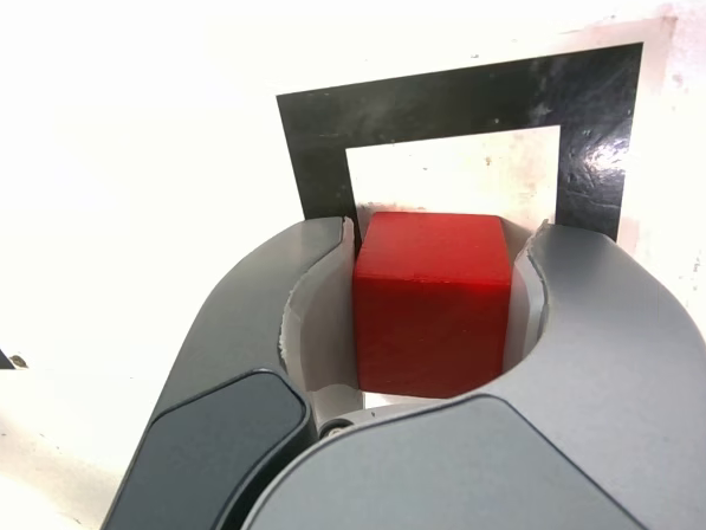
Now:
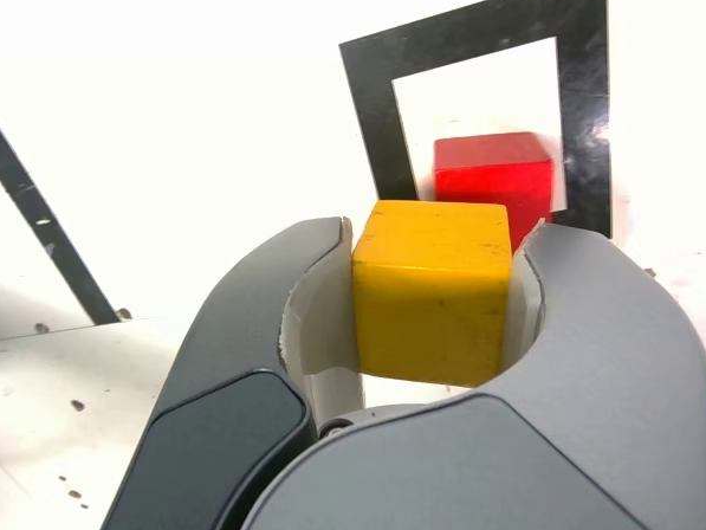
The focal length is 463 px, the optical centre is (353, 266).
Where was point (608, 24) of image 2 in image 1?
[632, 119]
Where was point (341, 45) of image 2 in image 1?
[278, 97]
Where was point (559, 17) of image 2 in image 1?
[570, 101]
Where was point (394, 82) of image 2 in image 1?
[348, 151]
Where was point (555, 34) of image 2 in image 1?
[560, 123]
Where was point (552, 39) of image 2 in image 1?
[556, 128]
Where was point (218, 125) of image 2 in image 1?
[122, 173]
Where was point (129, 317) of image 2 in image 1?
[24, 365]
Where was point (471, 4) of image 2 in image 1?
[455, 68]
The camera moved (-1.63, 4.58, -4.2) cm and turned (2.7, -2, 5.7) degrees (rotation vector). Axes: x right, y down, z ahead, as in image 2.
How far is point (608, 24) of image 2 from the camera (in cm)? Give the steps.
Match in image 1: (632, 119)
Lens distortion: small
Without the rotation = (632, 119) rotated by (-2.7, 2, -5.7) degrees = (635, 112)
Shift in y = 112 - 24 = 88 px
Pixels from centre = 112 - 266 = -154 px
Depth = (focal length * move down - pixels from centre * move ahead) / shift = (463 * 4.58 - (-154) * (-4.2)) / 88 = (2120.54 - 646.8) / 88 = 1473.74 / 88 = 16.7 cm
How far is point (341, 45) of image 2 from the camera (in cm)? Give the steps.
Match in image 1: (278, 97)
Lens distortion: small
Without the rotation = (278, 97) rotated by (-2.7, 2, -5.7) degrees = (281, 129)
Shift in y = 129 - 45 = 84 px
Pixels from centre = 129 - 266 = -137 px
Depth = (focal length * move down - pixels from centre * move ahead) / shift = (463 * 4.58 - (-137) * (-4.2)) / 84 = (2120.54 - 575.4) / 84 = 1545.14 / 84 = 18.4 cm
